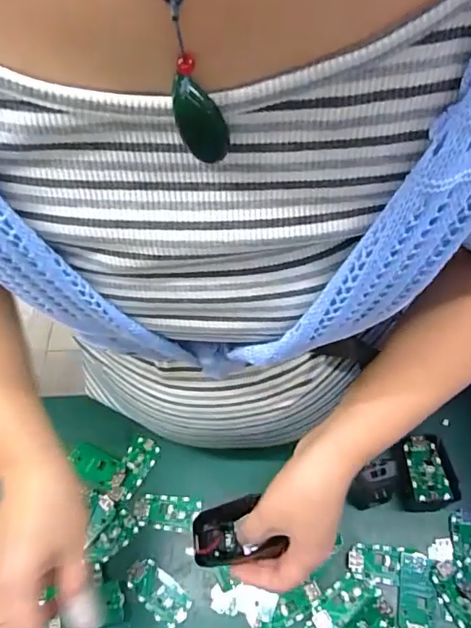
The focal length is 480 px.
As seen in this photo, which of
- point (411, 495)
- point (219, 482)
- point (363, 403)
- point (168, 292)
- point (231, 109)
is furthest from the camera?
point (219, 482)

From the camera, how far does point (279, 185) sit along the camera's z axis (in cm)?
18.9

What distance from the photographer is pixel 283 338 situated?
24.0cm

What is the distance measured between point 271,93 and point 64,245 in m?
0.107

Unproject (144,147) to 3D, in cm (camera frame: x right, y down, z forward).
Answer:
(-3.3, -6.0, 18.0)

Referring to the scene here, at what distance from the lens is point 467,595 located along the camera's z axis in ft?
1.263

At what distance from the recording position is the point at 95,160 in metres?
0.187

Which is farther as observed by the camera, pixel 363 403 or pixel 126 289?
pixel 363 403

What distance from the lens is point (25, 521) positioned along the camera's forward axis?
0.316 metres

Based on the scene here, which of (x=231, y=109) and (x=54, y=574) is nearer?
(x=231, y=109)

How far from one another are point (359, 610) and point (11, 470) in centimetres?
30.3

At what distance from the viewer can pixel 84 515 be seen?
1.098 feet

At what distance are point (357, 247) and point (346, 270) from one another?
11 mm

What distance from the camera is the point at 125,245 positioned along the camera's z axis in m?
0.208

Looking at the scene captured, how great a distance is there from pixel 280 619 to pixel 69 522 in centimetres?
20.8

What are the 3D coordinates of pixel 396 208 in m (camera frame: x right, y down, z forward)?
(0.060, -0.038, 0.176)

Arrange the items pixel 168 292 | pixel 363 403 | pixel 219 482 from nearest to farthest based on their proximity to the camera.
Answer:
pixel 168 292, pixel 363 403, pixel 219 482

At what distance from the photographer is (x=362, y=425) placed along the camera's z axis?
0.987 feet

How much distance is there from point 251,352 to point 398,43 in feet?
0.527

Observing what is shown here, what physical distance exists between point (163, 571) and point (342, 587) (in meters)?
0.160

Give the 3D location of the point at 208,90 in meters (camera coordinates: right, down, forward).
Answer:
(-0.008, -0.072, 0.159)

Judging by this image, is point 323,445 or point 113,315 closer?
point 113,315

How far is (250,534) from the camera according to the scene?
32.9 centimetres
